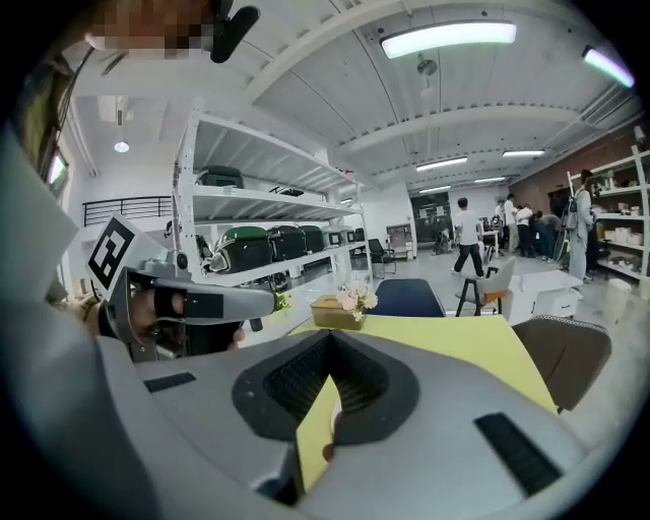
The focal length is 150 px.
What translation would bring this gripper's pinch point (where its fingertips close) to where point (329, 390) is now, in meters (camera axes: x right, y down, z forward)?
(0.007, 0.282, 0.196)

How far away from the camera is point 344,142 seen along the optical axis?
101.04 inches

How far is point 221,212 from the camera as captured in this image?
3.066 ft

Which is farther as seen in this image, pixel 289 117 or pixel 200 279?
pixel 289 117

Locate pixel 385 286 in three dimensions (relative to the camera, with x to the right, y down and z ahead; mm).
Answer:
(339, 198, 888)

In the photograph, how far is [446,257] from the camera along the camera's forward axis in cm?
432.4

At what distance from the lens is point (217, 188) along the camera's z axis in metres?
0.591

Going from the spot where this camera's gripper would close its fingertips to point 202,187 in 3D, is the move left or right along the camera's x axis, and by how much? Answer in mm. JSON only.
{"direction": "left", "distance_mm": 558}

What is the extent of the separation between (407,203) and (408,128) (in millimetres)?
3518

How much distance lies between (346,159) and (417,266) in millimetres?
3438

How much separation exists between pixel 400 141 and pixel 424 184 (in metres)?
3.288

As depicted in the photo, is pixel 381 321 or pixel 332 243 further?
pixel 332 243

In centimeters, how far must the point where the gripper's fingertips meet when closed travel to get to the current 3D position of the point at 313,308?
53.3

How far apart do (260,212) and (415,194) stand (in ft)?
19.943

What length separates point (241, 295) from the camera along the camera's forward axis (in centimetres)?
11.4

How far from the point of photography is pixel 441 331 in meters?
0.417

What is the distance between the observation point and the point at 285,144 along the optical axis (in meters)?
0.970

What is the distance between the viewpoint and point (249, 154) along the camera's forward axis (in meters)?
0.963

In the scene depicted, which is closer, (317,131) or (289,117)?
(289,117)

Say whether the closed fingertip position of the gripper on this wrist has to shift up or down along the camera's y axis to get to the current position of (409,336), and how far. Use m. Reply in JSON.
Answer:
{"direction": "down", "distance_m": 0.224}

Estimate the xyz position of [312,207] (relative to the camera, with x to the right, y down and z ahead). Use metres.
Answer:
(-0.155, -0.421, 1.340)

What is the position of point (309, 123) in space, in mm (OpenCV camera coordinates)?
(-311, -2007, 1912)

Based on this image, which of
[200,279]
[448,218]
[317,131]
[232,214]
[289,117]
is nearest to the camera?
[200,279]

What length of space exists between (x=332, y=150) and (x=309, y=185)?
1395 mm

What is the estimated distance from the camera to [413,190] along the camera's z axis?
529.7cm

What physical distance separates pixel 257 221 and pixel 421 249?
19.853 ft

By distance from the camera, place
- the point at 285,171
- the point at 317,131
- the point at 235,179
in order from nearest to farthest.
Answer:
the point at 235,179, the point at 285,171, the point at 317,131
